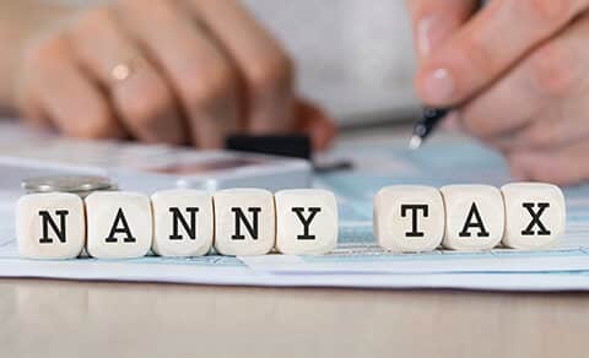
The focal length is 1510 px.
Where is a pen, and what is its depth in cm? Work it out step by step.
Position in the image: (426, 125)
Edge pixels: (410, 147), (441, 108)
Size in the image = √((441 - 410)² + (147 - 108)²) = 50 px
Real size ≈ 1.4 cm
Depth = focal length · real size / size in the image = 1510 · 1.4 / 50 = 42.3 cm
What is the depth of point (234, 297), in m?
0.261
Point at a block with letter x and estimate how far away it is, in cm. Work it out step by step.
Position in the image: (533, 215)
Edge pixels: (531, 248), (535, 183)
Size in the image = √((535 - 531)² + (248 - 183)²) = 65 px
Real size ≈ 1.2 cm
Depth = focal length · real size / size in the image = 1510 · 1.2 / 65 = 27.9 cm
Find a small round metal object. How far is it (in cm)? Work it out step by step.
Position in the image: (68, 184)
Edge pixels: (22, 184), (114, 184)
Size in the image = 114 - 22 = 92 px
Real size ≈ 1.9 cm
Depth = focal length · real size / size in the image = 1510 · 1.9 / 92 = 31.2 cm
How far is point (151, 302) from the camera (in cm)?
25.8
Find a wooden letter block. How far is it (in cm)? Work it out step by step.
Position in the image: (50, 226)
Edge pixels: (16, 223), (85, 227)
Size in the image = √((85 - 16)² + (227 - 223)²) = 69 px
Real size ≈ 1.3 cm
Depth = focal length · real size / size in the image = 1510 · 1.3 / 69 = 28.4 cm
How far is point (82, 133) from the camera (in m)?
0.473
